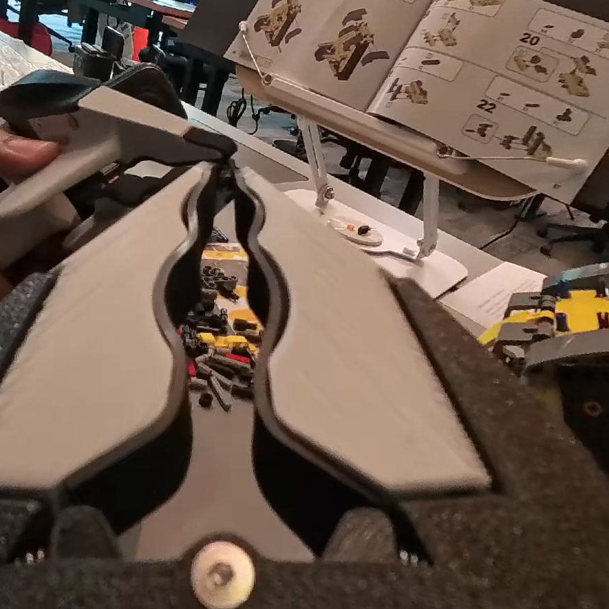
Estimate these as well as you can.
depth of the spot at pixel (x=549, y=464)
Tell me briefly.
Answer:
0.074 m or so.
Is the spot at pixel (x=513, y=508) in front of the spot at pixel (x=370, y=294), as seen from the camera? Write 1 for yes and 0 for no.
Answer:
1
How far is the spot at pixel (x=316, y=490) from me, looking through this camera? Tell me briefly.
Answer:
Roughly 0.076 m.
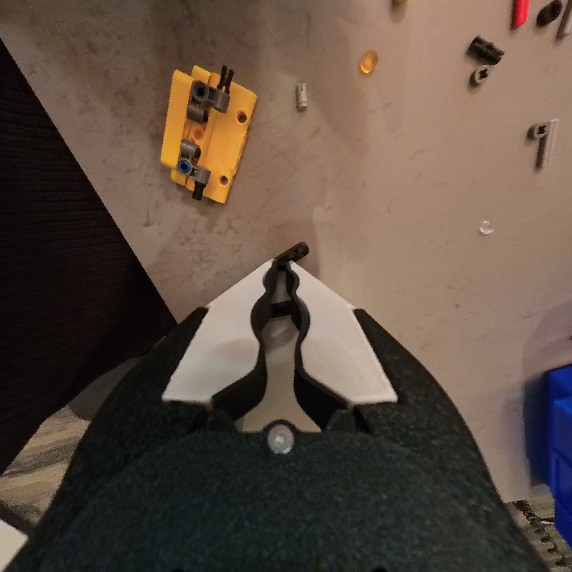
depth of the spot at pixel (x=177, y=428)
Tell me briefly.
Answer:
0.057 m or so.
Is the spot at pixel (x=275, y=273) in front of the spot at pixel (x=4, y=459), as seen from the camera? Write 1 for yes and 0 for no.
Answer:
1
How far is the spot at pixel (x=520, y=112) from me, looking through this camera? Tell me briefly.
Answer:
Roughly 0.129 m.
